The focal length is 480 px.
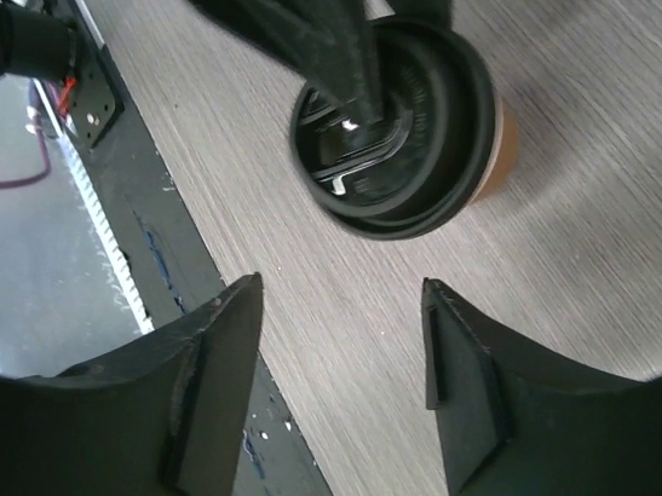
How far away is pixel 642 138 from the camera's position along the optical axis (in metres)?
0.21

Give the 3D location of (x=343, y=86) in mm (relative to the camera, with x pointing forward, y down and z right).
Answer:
(167, -58, 4)

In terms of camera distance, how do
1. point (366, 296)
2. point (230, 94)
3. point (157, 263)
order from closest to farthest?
point (366, 296)
point (230, 94)
point (157, 263)

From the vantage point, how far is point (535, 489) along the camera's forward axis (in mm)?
66

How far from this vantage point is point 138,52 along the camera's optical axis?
0.42 metres

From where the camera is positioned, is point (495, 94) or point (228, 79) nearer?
point (495, 94)

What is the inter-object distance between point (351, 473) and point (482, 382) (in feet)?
0.94

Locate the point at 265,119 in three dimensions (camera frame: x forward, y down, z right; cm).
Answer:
(34.6, -9.4, -4.8)

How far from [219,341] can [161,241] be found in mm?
350

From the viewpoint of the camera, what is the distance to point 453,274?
0.906 feet

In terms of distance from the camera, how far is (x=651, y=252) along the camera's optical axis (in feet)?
0.71

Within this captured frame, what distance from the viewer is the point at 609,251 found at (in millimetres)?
228

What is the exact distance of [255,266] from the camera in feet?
1.20

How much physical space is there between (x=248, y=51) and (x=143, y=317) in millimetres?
261

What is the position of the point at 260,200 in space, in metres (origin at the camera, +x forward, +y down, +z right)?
(0.357, -0.036, -0.053)

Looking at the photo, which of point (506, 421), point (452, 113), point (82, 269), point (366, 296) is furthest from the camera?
point (82, 269)

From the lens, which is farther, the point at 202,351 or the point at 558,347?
the point at 558,347

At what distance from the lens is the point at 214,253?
0.39 m

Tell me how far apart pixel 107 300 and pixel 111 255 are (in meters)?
0.05

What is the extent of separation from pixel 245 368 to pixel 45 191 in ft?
1.70

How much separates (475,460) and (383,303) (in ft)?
0.72

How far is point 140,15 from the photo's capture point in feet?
1.37

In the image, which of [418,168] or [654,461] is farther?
[418,168]
